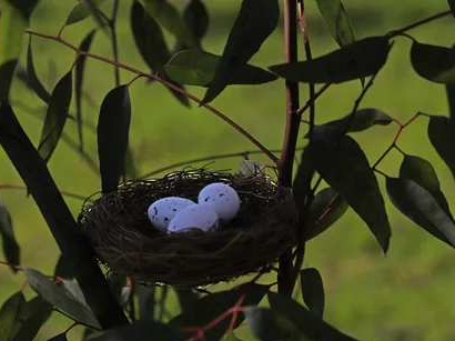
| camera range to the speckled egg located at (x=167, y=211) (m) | 0.800 |
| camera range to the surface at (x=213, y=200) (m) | 0.785 |
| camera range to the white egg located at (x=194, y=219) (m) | 0.765 |
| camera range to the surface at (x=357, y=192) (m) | 0.644 |
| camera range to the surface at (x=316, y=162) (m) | 0.635 |
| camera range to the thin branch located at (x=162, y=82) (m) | 0.696 |
